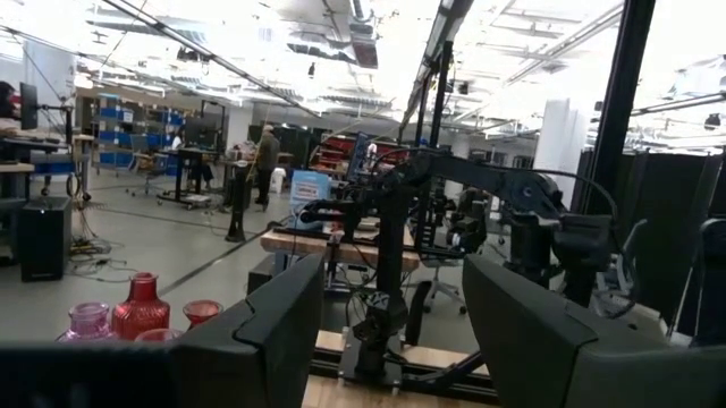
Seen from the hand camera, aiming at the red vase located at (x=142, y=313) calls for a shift down.
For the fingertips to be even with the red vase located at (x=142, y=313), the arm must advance twenty-five centimetres.
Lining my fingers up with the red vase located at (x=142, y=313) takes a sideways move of twenty-six centimetres to the left.
